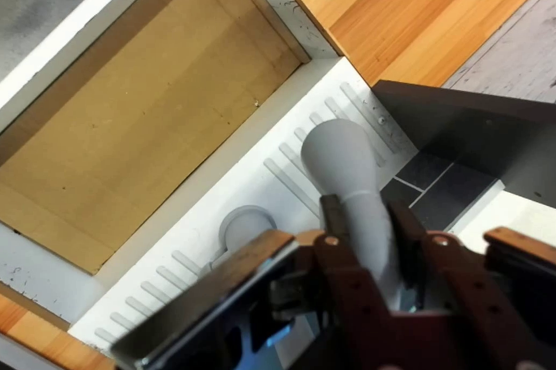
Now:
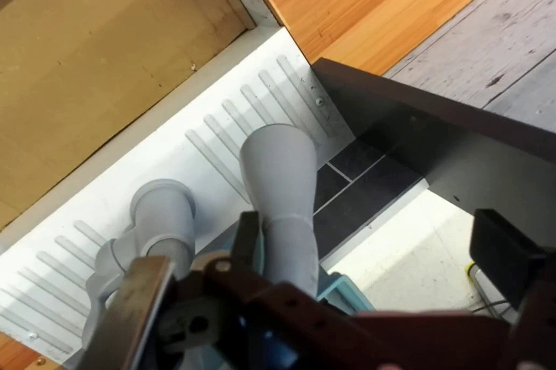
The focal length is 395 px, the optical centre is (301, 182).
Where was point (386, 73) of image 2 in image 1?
[443, 86]
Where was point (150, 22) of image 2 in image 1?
[218, 68]
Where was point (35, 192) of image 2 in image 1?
[126, 230]
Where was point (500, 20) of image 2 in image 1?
[550, 24]
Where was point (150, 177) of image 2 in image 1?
[234, 205]
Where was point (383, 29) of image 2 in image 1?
[435, 47]
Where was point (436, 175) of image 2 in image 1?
[512, 175]
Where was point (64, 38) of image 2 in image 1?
[147, 91]
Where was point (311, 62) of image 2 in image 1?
[371, 85]
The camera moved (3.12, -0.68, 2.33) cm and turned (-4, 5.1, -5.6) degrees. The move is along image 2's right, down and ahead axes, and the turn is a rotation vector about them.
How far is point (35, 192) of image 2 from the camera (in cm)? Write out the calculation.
Same point in image 1: (126, 230)
Lens distortion: small
Without the rotation = (126, 230) rotated by (4, -5.1, 5.6) degrees = (80, 184)
Parallax in x = 80 − 35 = 45 px
Pixels from centre = 80 − 301 = -221 px
Depth = (focal length × move right − pixels from centre × move ahead) / parallax = (395 × 3.12 − (-221) × 2.33) / 45 = (1232.4 − (-514.93)) / 45 = 1747.33 / 45 = 38.8 cm
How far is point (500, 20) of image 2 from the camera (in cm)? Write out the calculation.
Same point in image 1: (550, 24)
Lens distortion: small
Without the rotation = (550, 24) rotated by (4, -5.1, 5.6) degrees = (524, 23)
Parallax in x = 524 − 500 = 24 px
Pixels from centre = 524 − 301 = 223 px
Depth = (focal length × move right − pixels from centre × move ahead) / parallax = (395 × 3.12 − 223 × 2.33) / 24 = (1232.4 − 519.59) / 24 = 712.81 / 24 = 29.7 cm
